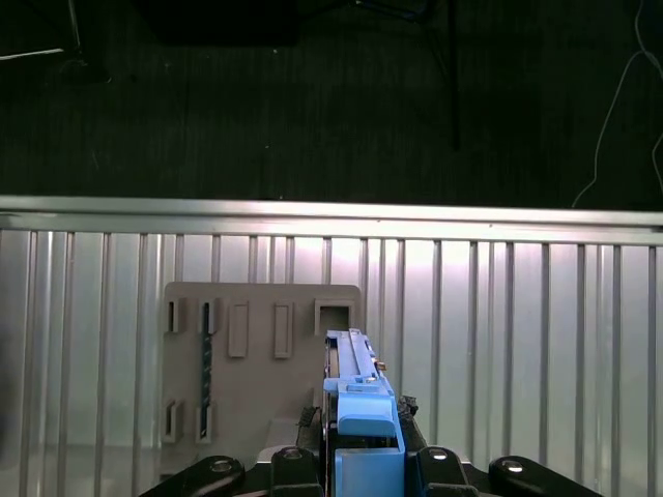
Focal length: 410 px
[request] Quick one: depth of the spot at x=90, y=117 (m)? Reply in plain English.
[reply] The depth of the spot at x=90, y=117 is 1.25 meters.
[request] Quick one: depth of the spot at x=66, y=116 (m)? Reply in plain English.
[reply] The depth of the spot at x=66, y=116 is 1.25 meters.
[request] Quick one: depth of the spot at x=254, y=228 (m)? Reply in plain English.
[reply] The depth of the spot at x=254, y=228 is 0.44 meters.
